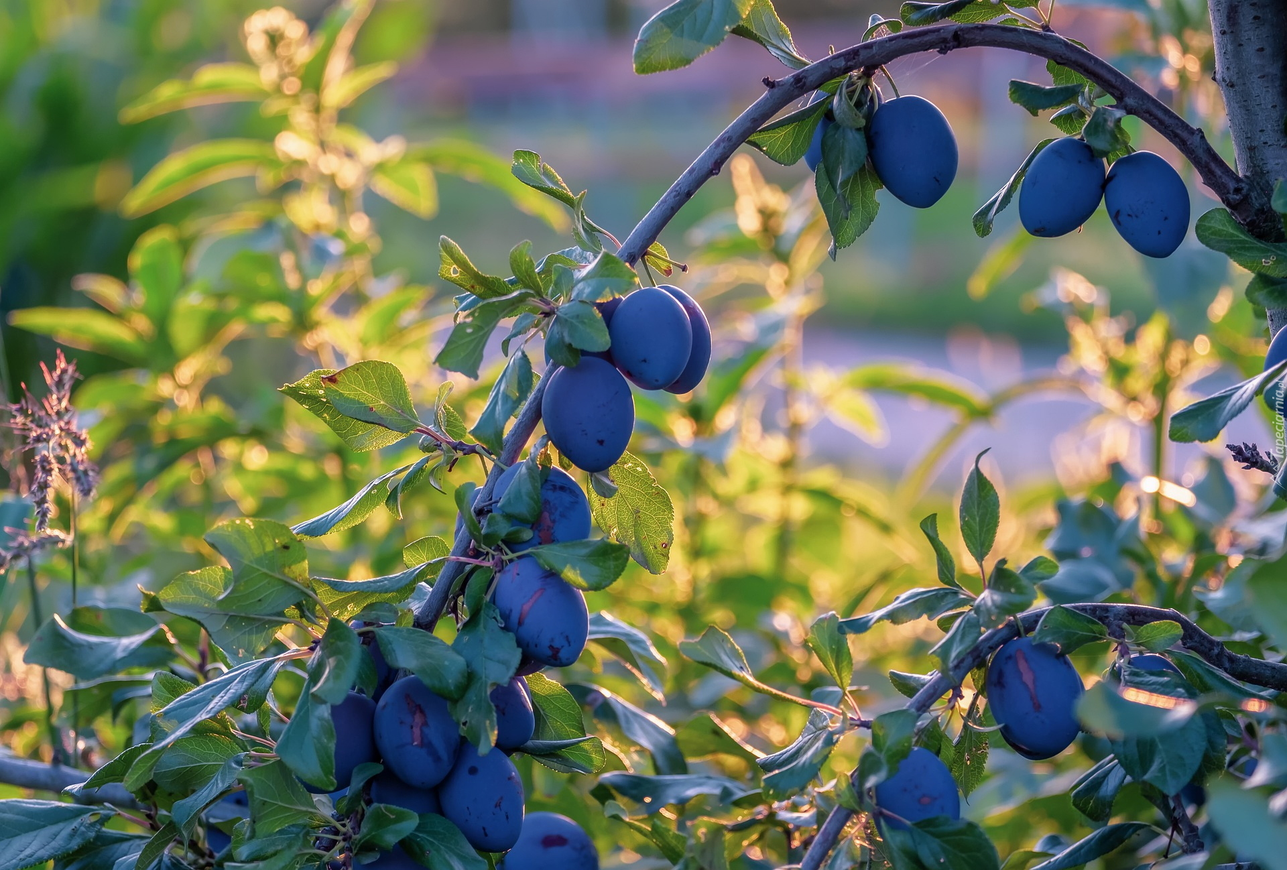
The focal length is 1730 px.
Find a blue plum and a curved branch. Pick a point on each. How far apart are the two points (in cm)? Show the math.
Blue plum: pixel (1033, 698), depth ~ 54.5 cm
Curved branch: pixel (944, 44), depth ~ 55.7 cm
Offset across the image ~ 21.1 cm
Depth offset = 55.7 - 54.5 = 1.2 cm
Straight-line distance = sqrt(offset across the image**2 + depth offset**2) = sqrt(21.1**2 + 1.2**2) = 21.1 cm
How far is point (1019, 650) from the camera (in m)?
0.554
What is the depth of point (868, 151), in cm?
59.1
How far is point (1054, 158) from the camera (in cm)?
58.4
